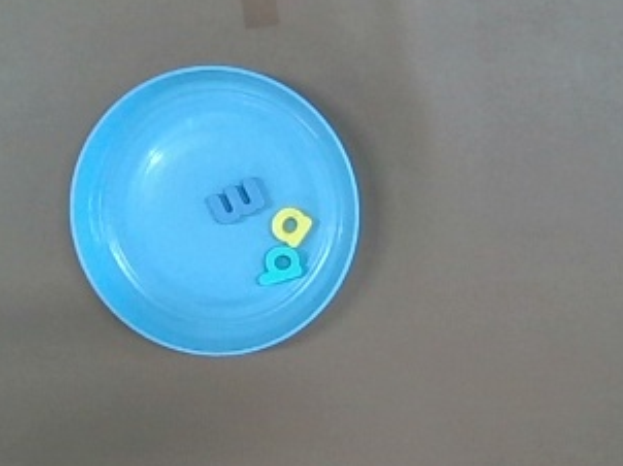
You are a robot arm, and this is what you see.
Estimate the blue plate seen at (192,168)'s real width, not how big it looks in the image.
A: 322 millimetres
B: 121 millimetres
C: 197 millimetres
C
